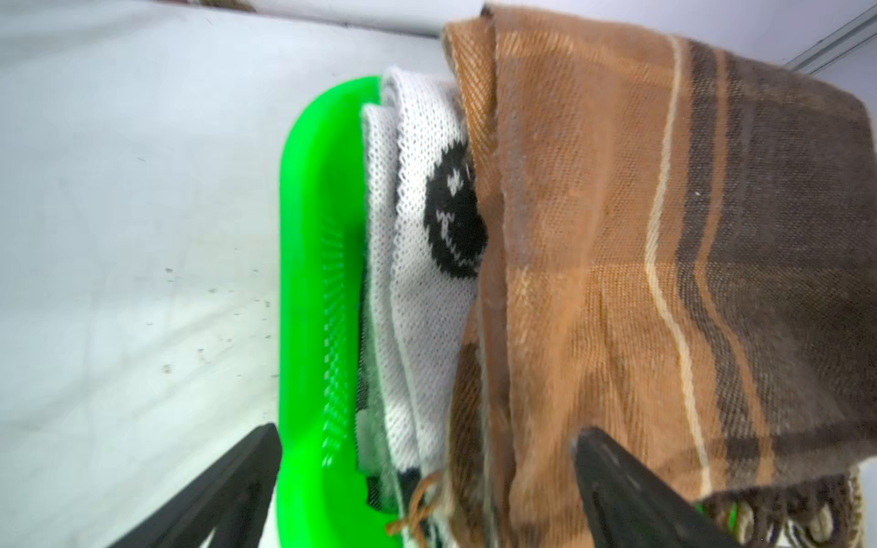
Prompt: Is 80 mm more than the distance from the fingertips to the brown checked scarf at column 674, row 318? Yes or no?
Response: No.

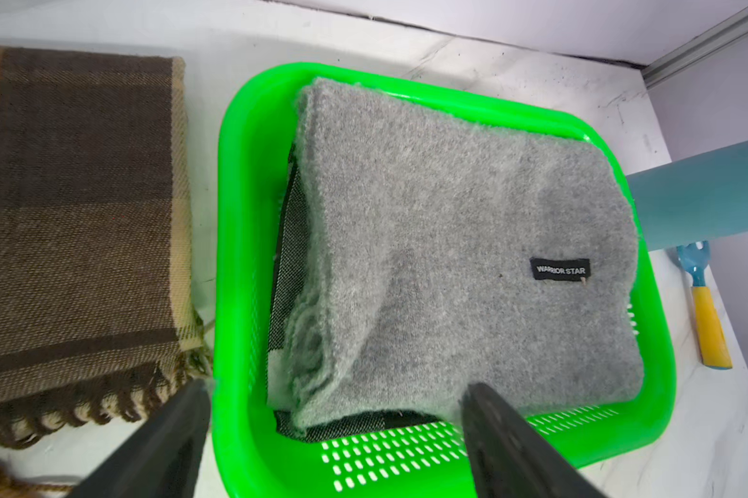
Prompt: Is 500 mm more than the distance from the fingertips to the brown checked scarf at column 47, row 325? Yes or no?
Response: Yes.

